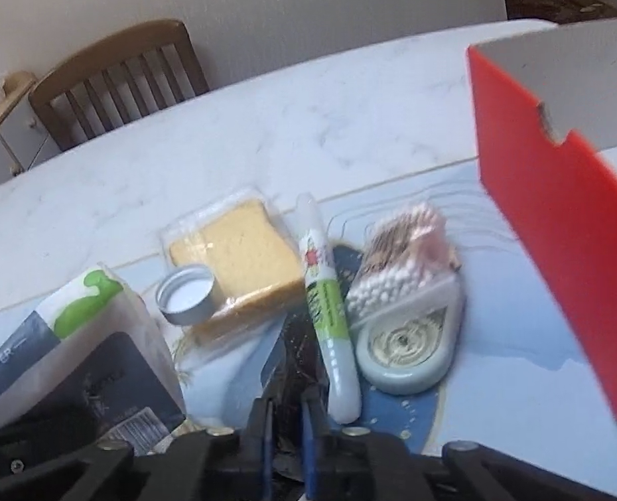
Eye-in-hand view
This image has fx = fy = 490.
Between the point at x=607, y=61 and the point at x=86, y=73, what's the distance? (in cm) Digits only.
Answer: 115.8
Which would the camera see as farther away: the point at x=239, y=489 or the point at x=420, y=111?
Answer: point at x=420, y=111
please estimate depth for the point at x=91, y=293
(in cm) Digits only.
Answer: 16.2
Compare the depth of the point at x=86, y=73 and the point at x=607, y=61. Which is farther?
Answer: point at x=86, y=73
how far away is the point at x=544, y=164 from the camera in this shot
(in cm) Digits only.
Answer: 22.4
How far is it from the point at x=211, y=275 over to the point at x=420, y=111? (in cm) Digits only.
Answer: 26.4
